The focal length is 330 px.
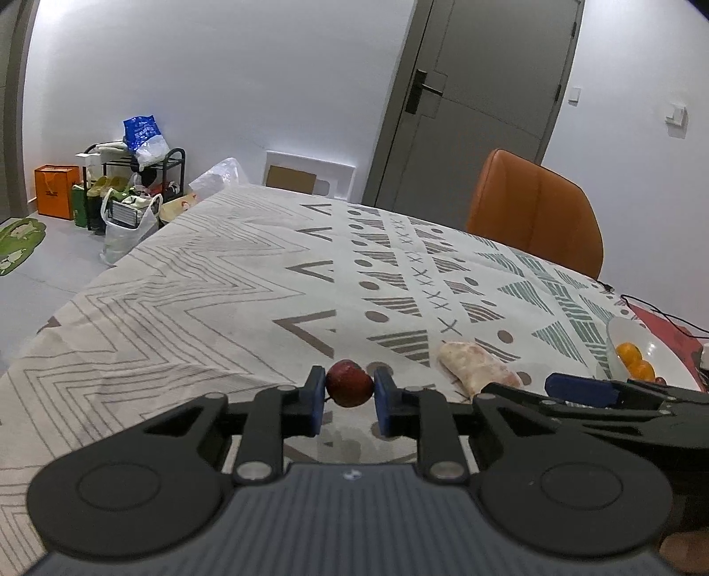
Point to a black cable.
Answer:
(665,319)

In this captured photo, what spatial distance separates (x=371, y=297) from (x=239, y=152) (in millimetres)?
1575

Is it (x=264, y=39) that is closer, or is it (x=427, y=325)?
(x=427, y=325)

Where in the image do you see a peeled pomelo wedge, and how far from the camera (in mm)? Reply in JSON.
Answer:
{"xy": [477, 366], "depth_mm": 219}

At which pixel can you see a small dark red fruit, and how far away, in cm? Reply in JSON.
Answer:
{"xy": [349, 383], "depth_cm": 13.3}

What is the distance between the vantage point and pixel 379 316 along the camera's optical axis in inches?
10.01

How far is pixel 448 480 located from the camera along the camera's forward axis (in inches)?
2.22

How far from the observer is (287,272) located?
28.4 cm

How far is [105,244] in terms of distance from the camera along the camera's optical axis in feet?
4.319

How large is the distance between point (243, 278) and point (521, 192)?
718 millimetres

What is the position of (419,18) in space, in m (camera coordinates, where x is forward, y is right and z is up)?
(1.141, 0.323, 1.332)

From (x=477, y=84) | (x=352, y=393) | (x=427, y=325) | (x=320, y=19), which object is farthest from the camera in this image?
(x=477, y=84)

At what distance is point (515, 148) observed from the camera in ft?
4.862

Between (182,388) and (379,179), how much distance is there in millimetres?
1607

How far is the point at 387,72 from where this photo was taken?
131.6 centimetres

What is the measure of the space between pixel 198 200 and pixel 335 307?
57.67 inches

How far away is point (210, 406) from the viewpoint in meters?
0.085

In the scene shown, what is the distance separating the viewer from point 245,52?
124.0 cm

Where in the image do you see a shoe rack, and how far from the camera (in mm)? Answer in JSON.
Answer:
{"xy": [132, 186], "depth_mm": 1379}

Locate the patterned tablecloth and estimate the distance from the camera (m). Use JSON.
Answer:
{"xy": [221, 275], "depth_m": 0.256}

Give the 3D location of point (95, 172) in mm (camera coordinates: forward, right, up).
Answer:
(1351, -1454, 701)

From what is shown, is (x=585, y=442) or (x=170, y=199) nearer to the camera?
(x=585, y=442)
